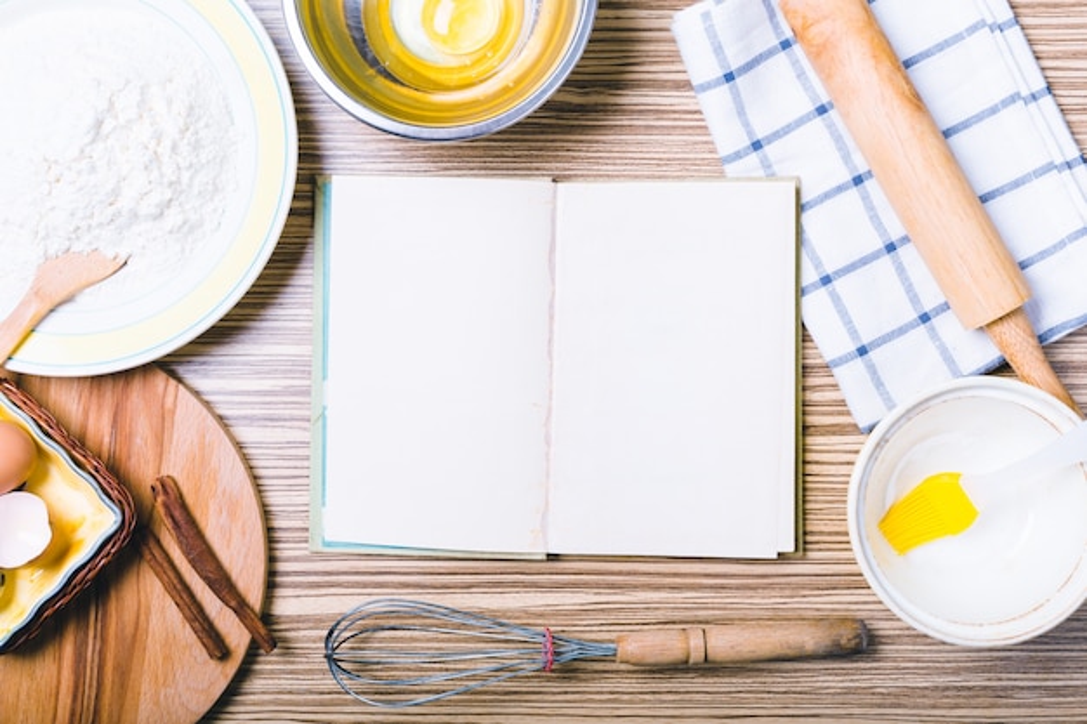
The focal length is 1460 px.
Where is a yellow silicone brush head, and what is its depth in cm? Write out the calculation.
Location: (928, 513)
Edges: (884, 535), (964, 493)
Size in the image = √((964 − 884)² + (535 − 493)²) = 90 px
True size ≈ 4.7 cm
Distance from the camera = focal length × true size ÷ size in the image = 1460 × 4.7 ÷ 90 = 76.2 cm
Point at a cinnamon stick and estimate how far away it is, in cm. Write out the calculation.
Location: (205, 558)
Edges: (155, 481), (270, 651)
Size in the image = √((270 − 155)² + (651 − 481)²) = 205 px
True size ≈ 11.0 cm
Distance from the camera = focal length × true size ÷ size in the image = 1460 × 11.0 ÷ 205 = 78.3 cm
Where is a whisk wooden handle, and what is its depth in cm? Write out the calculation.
Location: (744, 643)
Edges: (617, 651), (867, 634)
Size in the image = √((867 − 617)² + (651 − 634)²) = 251 px
True size ≈ 13.4 cm
Distance from the camera = focal length × true size ÷ size in the image = 1460 × 13.4 ÷ 251 = 77.9 cm
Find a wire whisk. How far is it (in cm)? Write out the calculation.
Location: (507, 651)
Edges: (325, 657), (867, 636)
Size in the image = √((867 − 325)² + (657 − 636)²) = 542 px
True size ≈ 29.9 cm
Distance from the camera = focal length × true size ÷ size in the image = 1460 × 29.9 ÷ 542 = 80.5 cm
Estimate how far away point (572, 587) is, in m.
0.80
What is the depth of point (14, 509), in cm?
75.9
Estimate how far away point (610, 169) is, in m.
0.80
